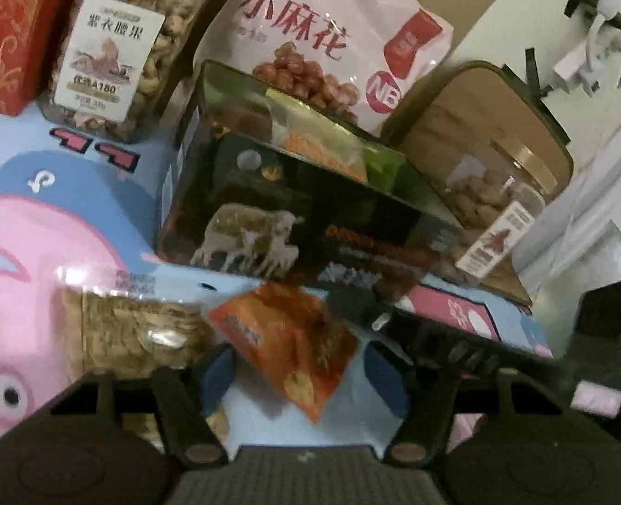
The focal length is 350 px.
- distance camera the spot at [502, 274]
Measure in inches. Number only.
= 19.5
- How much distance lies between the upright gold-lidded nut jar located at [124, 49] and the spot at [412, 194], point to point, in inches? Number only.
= 9.8
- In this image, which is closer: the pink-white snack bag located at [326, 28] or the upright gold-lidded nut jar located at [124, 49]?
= upright gold-lidded nut jar
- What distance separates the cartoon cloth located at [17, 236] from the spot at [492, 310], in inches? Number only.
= 18.2
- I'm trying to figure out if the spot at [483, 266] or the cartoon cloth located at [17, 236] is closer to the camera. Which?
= cartoon cloth located at [17, 236]
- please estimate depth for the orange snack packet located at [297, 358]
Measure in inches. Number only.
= 6.2
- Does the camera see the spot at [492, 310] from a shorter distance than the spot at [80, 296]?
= no
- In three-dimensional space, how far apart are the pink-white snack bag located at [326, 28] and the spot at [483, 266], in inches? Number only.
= 11.5
